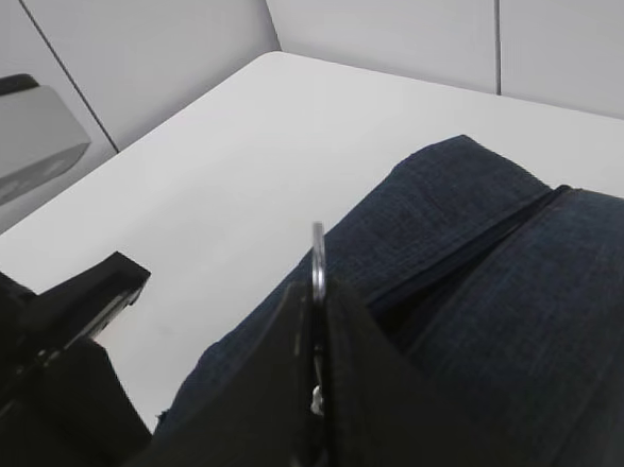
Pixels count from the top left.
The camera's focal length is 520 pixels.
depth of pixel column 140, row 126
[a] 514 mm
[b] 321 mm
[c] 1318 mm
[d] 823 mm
d
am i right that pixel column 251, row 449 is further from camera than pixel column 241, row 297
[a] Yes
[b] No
b
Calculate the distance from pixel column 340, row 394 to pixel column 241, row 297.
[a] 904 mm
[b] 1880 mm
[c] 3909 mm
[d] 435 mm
d
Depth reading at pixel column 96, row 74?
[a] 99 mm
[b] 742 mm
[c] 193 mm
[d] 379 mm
b
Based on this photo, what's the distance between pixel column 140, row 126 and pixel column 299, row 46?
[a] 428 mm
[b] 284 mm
b
